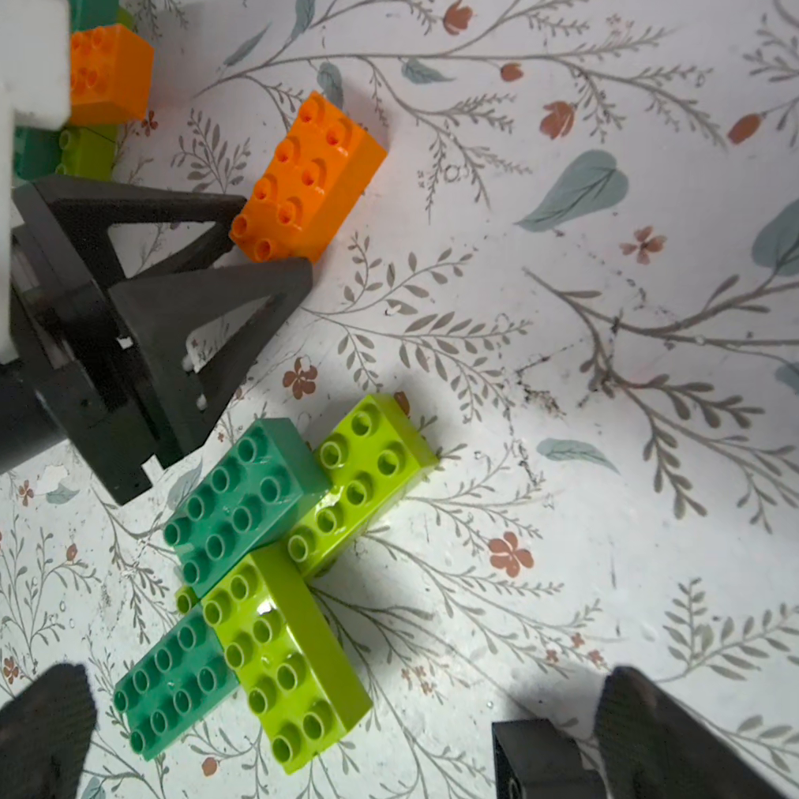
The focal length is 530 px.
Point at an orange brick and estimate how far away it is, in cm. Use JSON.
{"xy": [328, 159], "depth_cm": 20.2}
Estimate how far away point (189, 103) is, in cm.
26.5
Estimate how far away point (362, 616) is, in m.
0.21
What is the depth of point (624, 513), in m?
0.17
